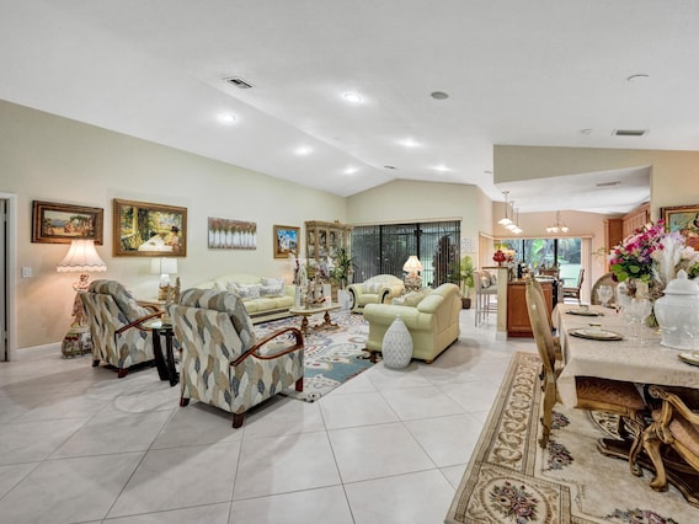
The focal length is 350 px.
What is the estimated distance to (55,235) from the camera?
15.3 ft

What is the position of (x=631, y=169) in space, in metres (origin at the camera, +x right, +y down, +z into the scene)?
(3.78, -1.24, 4.60)

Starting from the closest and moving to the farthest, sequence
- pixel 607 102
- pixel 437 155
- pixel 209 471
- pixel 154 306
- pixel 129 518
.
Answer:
pixel 129 518 < pixel 209 471 < pixel 607 102 < pixel 154 306 < pixel 437 155

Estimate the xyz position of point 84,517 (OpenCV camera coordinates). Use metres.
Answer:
(-1.30, 1.26, 1.73)

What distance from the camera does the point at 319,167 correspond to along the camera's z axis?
25.6ft

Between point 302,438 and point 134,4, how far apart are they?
11.7 feet

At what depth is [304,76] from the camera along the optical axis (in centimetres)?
377

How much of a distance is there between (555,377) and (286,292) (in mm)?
5740

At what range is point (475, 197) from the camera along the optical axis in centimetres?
863

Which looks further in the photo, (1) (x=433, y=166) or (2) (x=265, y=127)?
(1) (x=433, y=166)

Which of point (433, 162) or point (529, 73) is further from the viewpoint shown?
point (433, 162)

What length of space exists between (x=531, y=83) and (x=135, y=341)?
15.3 feet

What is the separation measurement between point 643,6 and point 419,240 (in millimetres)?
7608

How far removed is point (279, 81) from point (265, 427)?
11.7ft

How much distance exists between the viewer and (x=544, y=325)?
246cm

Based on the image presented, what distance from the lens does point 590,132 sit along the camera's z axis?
13.5 ft

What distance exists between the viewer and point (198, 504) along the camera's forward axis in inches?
71.4

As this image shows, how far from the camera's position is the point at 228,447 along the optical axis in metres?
2.36

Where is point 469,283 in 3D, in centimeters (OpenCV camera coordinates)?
(293, 53, 846)

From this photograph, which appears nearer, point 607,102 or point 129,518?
point 129,518

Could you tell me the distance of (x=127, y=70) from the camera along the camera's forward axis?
3913 mm

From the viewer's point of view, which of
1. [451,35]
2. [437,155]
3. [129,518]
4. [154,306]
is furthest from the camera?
[437,155]

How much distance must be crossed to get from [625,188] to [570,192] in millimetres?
786
